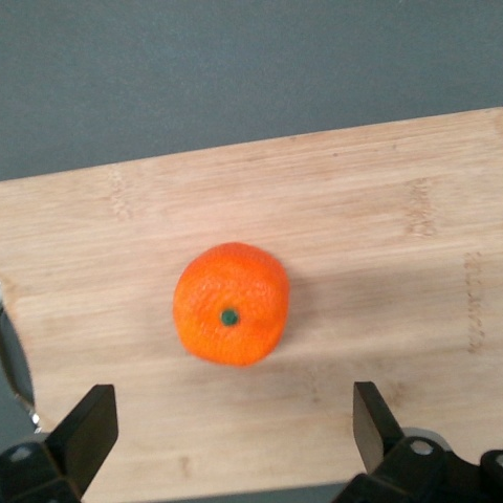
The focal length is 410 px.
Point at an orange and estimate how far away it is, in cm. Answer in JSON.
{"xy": [232, 292], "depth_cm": 20.7}
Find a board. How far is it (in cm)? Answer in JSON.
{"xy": [386, 219], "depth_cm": 25.0}
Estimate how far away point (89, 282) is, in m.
0.262
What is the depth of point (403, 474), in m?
0.094
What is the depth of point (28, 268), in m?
0.261
